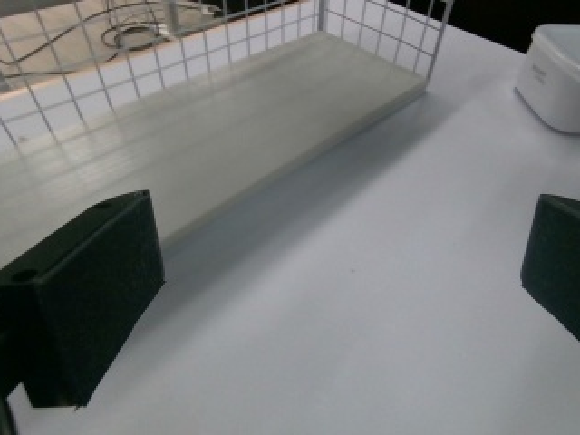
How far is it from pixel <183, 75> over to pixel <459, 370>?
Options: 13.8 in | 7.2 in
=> 13.8 in
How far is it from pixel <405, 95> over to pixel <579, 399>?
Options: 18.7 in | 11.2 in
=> 11.2 in
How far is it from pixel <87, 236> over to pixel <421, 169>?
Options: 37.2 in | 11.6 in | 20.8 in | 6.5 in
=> 11.6 in
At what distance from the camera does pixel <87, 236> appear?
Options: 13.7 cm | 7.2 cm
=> 7.2 cm
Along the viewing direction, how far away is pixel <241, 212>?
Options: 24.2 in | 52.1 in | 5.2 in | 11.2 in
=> 11.2 in
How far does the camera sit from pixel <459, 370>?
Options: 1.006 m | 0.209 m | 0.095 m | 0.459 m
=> 0.209 m
